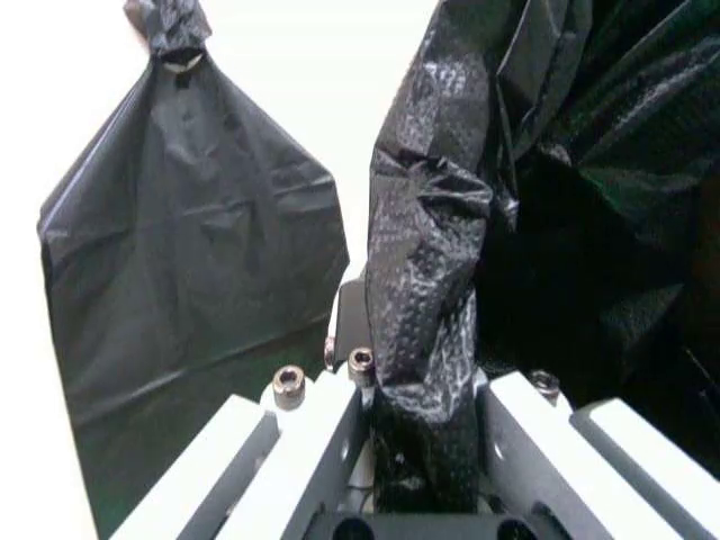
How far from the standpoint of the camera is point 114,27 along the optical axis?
0.359m

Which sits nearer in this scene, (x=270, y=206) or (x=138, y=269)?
(x=138, y=269)

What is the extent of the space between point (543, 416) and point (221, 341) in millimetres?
358

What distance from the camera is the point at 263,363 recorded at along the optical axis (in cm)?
40.6

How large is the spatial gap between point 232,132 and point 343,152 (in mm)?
157

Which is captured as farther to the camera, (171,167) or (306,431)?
(171,167)

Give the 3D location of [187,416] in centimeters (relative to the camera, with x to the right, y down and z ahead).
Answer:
(-17.2, 10.7, 36.2)

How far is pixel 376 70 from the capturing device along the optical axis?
0.530m

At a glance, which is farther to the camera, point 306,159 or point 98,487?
point 306,159

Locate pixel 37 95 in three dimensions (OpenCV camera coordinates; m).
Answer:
(-0.293, -0.122, 0.327)

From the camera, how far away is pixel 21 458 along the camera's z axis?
321mm

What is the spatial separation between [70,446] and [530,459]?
0.417m

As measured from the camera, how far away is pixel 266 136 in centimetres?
42.0

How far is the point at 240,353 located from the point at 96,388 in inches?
5.04

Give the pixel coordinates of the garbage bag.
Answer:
(433, 281)

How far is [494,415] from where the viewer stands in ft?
0.266

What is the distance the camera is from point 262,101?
0.439 meters

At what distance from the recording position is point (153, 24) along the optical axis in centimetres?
36.8
